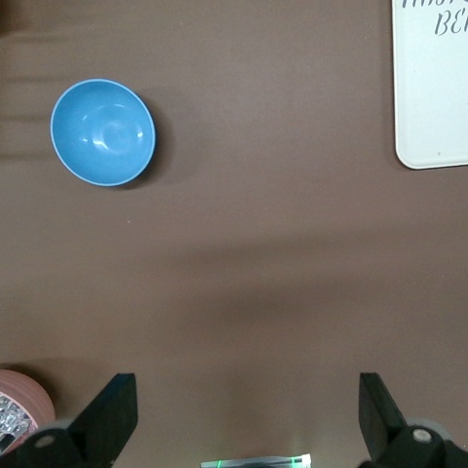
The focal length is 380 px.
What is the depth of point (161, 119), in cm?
53.3
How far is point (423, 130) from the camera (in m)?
0.541
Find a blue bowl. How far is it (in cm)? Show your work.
Location: (101, 124)
Edges: (103, 79), (103, 185)
Size in pixels = 185 - 79 = 106 px
Real size ≈ 13.6 cm
Depth = focal length × real size / size in pixels = 380 × 13.6 / 106 = 48.8 cm
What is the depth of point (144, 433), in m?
0.643
